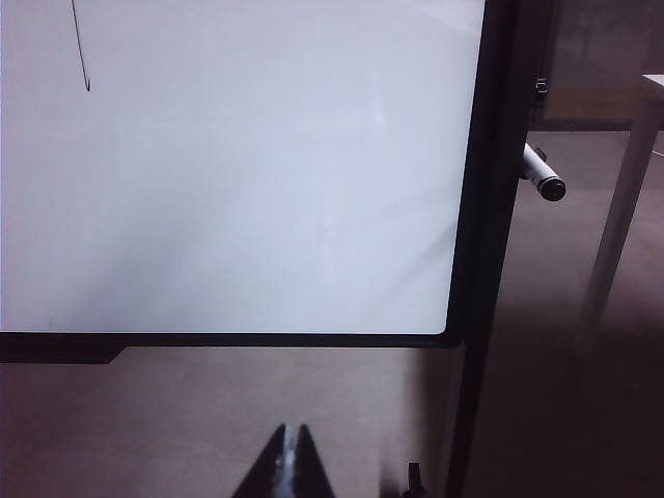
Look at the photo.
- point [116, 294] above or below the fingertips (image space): above
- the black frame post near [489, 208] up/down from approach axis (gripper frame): down by 8.3 centimetres
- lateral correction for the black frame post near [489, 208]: right
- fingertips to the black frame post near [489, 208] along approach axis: 26.8 centimetres
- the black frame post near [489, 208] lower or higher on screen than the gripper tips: higher
